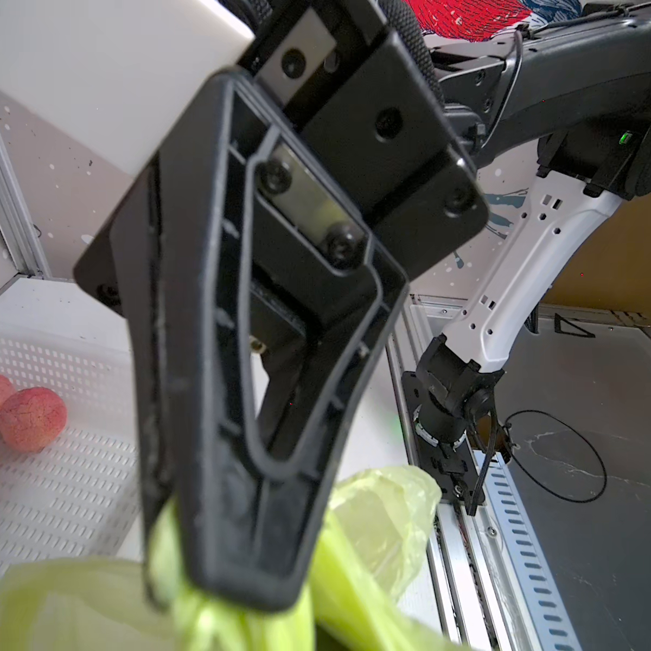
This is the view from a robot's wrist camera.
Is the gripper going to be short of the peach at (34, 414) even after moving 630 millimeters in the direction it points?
no
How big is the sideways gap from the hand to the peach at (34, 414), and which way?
Estimate: 11.7 inches left.
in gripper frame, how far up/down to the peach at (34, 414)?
Shift 7.6 inches down.
